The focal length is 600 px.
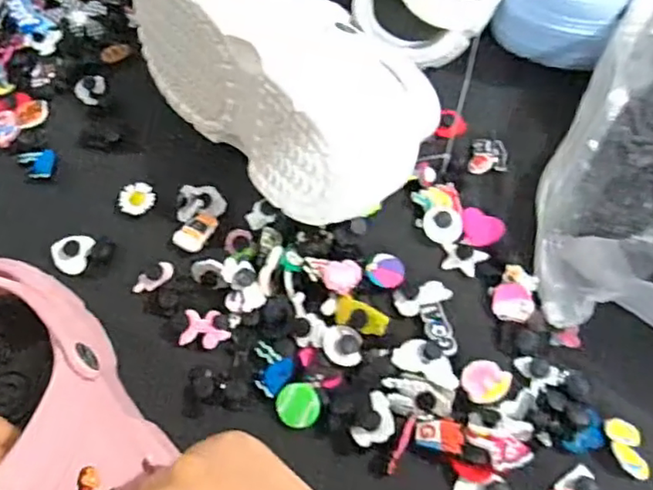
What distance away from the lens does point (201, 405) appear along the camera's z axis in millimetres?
347

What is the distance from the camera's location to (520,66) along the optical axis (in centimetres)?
48.1

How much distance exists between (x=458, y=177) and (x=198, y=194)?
182 mm

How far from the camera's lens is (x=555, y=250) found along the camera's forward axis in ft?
1.204

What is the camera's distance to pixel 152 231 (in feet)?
1.304

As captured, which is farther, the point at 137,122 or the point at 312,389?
the point at 137,122

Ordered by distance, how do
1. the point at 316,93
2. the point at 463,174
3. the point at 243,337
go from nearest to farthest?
1. the point at 316,93
2. the point at 243,337
3. the point at 463,174

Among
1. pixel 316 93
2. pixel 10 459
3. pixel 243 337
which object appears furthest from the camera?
pixel 243 337

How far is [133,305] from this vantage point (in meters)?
0.371

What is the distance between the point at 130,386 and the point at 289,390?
96 millimetres

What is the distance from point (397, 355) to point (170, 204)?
0.182 metres

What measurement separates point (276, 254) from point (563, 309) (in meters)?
0.174

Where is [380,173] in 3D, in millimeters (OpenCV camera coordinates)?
(30, -44, 357)

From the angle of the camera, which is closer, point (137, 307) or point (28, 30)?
point (137, 307)

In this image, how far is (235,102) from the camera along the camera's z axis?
378 mm

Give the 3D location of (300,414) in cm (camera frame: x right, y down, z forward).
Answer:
(-1.6, 9.3, 33.8)

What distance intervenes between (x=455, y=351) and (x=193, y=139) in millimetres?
228

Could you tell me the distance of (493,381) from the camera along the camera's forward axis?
0.351 metres

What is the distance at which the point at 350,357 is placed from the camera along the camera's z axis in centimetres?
35.3

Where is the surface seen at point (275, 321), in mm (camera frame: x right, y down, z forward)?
(-33, 45, 361)

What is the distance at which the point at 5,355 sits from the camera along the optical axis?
11.69 inches

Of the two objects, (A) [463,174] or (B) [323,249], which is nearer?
(B) [323,249]

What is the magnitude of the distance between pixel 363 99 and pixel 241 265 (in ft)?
0.409
